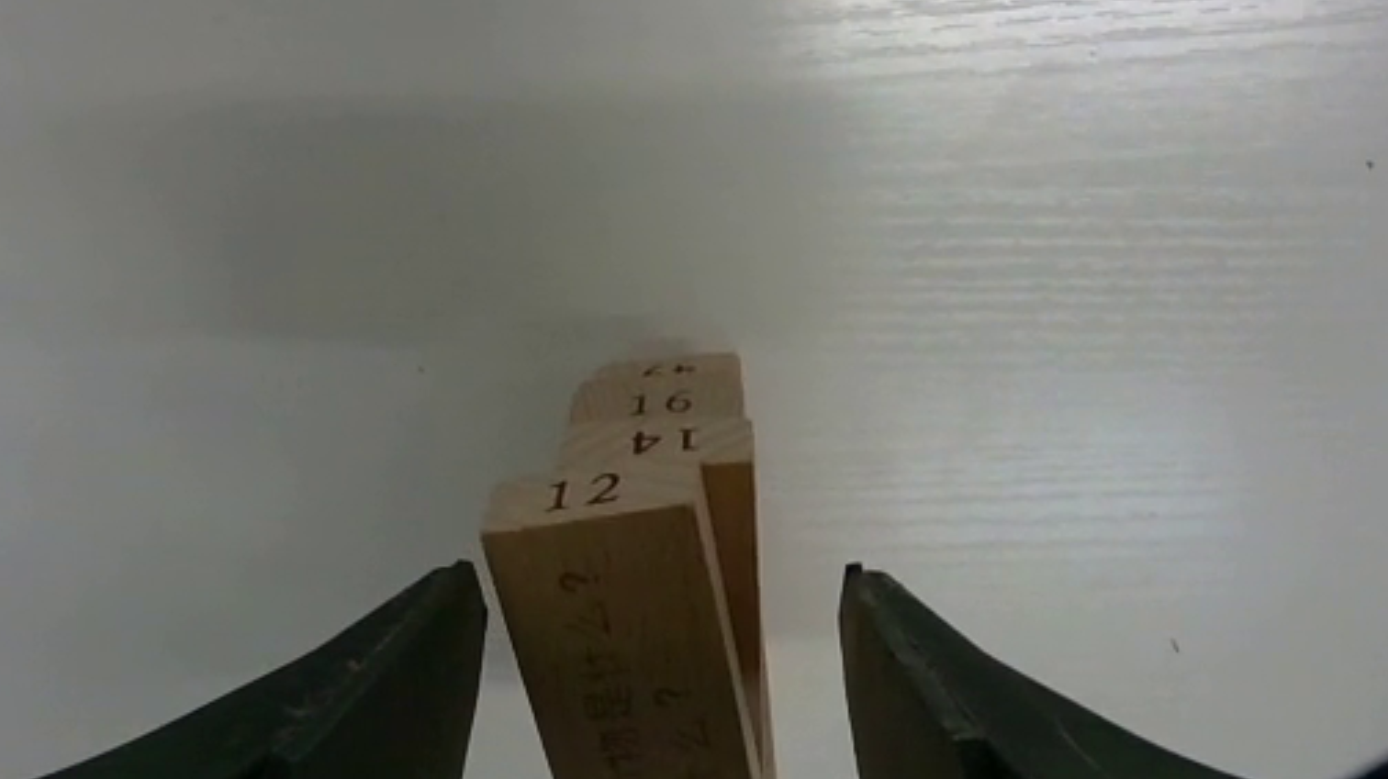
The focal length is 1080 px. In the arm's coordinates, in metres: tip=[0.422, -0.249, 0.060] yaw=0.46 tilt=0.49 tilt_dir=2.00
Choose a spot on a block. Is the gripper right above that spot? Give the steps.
Block: pixel (598, 551)
Where the gripper would land: (655, 589)
Offset right in the picture ≈ -0.005 m
Offset up in the picture ≈ 0.018 m
Picture right, in the arm's axes = (cos(yaw), sin(yaw)) = (cos(0.46), sin(0.46)) = (0.896, 0.444)
Picture up, in the arm's axes = (-sin(yaw), cos(yaw)) = (-0.444, 0.896)
Move = offset right × picture right + offset up × picture up = -0.005 × (0.896, 0.444) + 0.018 × (-0.444, 0.896) = (-0.012, 0.014) m
Target = tip + move = (0.422, -0.249) + (-0.012, 0.014) = (0.410, -0.235) m
Length of the move = √((-0.012)² + 0.014²) = 0.018 m
Lined up (within 0.02 m)? 0.018 < 0.02, so yes
